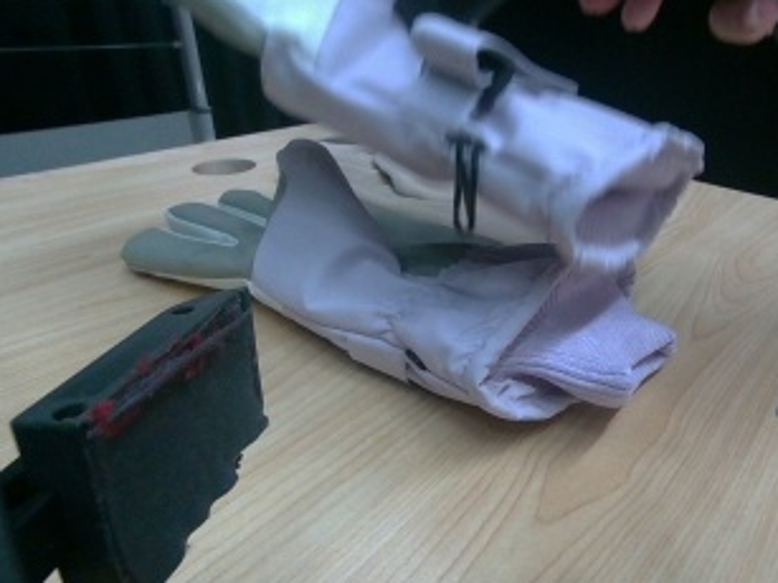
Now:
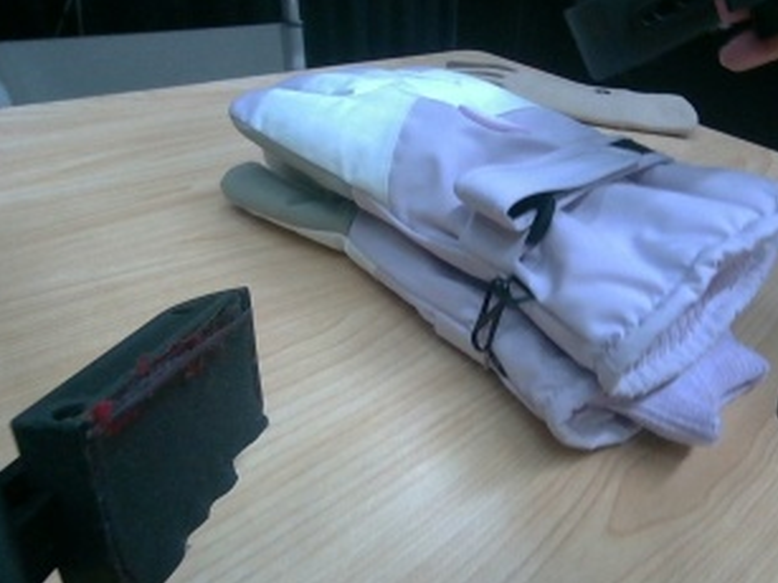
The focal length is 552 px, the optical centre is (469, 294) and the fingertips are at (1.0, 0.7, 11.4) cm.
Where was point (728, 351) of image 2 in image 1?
[636, 324]
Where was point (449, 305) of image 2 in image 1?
[361, 323]
